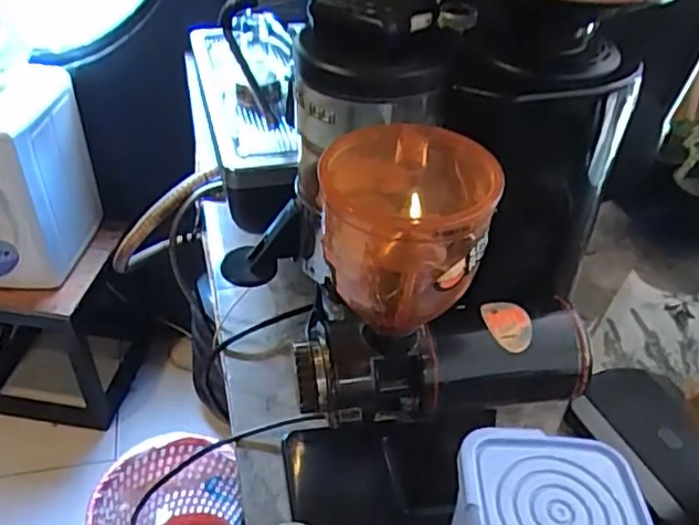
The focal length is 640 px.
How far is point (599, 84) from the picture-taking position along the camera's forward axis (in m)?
0.500

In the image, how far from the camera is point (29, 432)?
167.0 cm

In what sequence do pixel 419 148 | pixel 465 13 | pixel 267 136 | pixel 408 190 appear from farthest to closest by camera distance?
1. pixel 267 136
2. pixel 465 13
3. pixel 408 190
4. pixel 419 148

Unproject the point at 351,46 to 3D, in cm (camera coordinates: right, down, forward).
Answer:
(0.1, -14.8, 44.5)

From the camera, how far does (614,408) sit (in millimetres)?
675

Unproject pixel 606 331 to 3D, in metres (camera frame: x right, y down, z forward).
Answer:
(0.370, 0.100, 0.964)

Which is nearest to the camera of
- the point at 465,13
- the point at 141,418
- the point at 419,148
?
the point at 419,148

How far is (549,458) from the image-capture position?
0.413 metres

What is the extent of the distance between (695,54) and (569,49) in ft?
1.048

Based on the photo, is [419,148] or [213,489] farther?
[213,489]

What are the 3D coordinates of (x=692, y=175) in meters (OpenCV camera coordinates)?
(0.433, -0.110, 0.858)

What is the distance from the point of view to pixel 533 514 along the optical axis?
38.9 cm

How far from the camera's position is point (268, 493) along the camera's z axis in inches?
23.17

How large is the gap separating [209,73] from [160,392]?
1119 mm

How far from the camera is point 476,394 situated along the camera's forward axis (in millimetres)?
492

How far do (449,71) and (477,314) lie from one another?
7.05 inches

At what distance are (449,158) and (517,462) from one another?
0.195 meters

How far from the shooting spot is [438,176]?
43.3cm

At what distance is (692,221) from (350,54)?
0.671m

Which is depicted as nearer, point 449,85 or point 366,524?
point 449,85

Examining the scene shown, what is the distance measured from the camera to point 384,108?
18.43 inches

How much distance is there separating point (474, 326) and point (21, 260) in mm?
1207

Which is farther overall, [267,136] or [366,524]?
[267,136]
